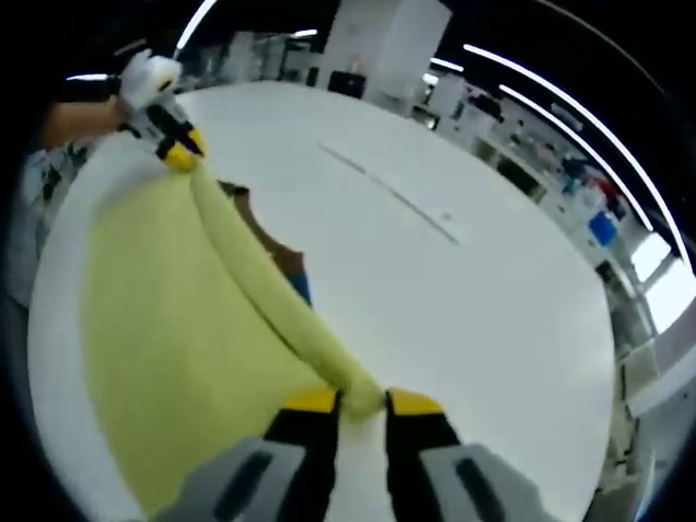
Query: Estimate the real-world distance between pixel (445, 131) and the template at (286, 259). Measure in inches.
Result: Around 88.0 inches.
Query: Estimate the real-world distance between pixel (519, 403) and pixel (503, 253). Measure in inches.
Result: Around 8.6 inches.
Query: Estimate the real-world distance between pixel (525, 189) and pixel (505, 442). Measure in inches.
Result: Around 124.2 inches.
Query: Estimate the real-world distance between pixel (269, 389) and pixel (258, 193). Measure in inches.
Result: Around 8.2 inches.
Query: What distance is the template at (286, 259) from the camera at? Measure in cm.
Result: Around 18.0 centimeters.
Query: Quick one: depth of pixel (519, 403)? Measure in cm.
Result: Around 13.4 centimeters.
